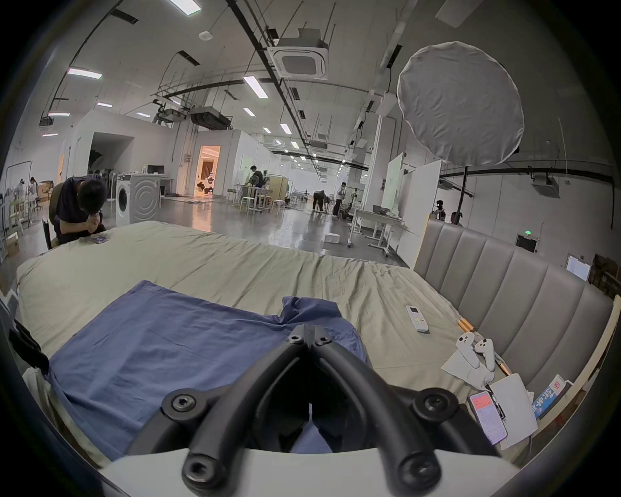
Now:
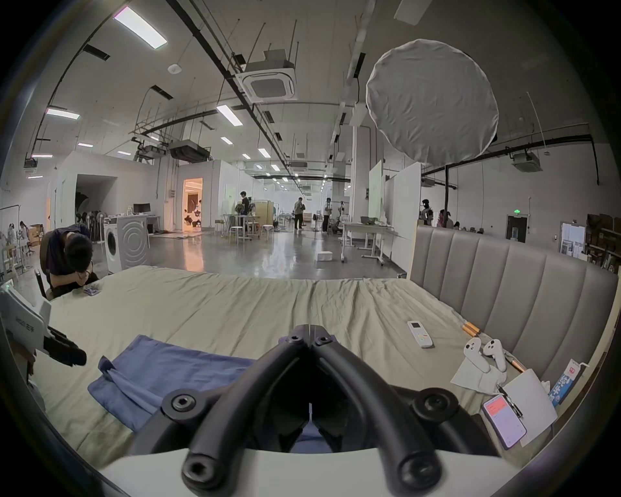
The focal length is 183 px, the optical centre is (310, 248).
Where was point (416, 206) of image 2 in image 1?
[430, 204]
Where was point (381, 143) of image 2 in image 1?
[404, 137]
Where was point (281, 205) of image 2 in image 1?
[295, 183]
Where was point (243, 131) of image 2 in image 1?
[267, 104]
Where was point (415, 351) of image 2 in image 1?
[410, 332]
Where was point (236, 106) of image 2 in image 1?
[263, 79]
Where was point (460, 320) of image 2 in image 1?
[457, 315]
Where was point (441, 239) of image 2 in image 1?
[450, 235]
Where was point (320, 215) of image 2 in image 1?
[332, 199]
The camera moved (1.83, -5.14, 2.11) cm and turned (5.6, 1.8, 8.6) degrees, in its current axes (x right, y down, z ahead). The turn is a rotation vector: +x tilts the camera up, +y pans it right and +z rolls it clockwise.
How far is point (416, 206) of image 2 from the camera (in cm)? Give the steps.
Same point in image 1: (430, 204)
Lens distortion: too large to triangulate
Estimated depth ≈ 239.2 cm
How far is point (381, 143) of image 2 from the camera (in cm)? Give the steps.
Same point in image 1: (404, 137)
Lens distortion: too large to triangulate
Estimated depth ≈ 551.2 cm
